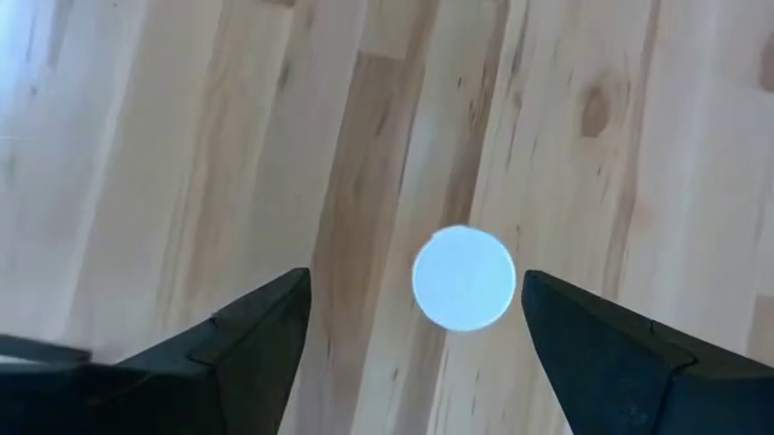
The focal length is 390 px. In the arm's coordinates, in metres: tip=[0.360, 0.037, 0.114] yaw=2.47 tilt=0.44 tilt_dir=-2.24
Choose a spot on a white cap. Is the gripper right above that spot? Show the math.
White cap: pixel (463, 279)
Where the gripper would land: (414, 278)
Gap right in the picture ≈ 0.021 m
Gap up in the picture ≈ 0.000 m
Picture right, in the arm's axes = (cos(yaw), sin(yaw)) = (cos(2.47), sin(2.47)) = (-0.783, 0.622)
Picture up, in the arm's axes = (-sin(yaw), cos(yaw)) = (-0.622, -0.783)
Move = gap right · picture right + gap up · picture up = 0.021 · (-0.783, 0.622) + 0.000 · (-0.622, -0.783) = (-0.016, 0.013) m
Target = tip + move = (0.360, 0.037) + (-0.016, 0.013) = (0.344, 0.050) m
Distance to move = √((-0.016)² + 0.013²) = 0.021 m
Lined up (within 0.02 m)? 0.021 ≥ 0.02, so no
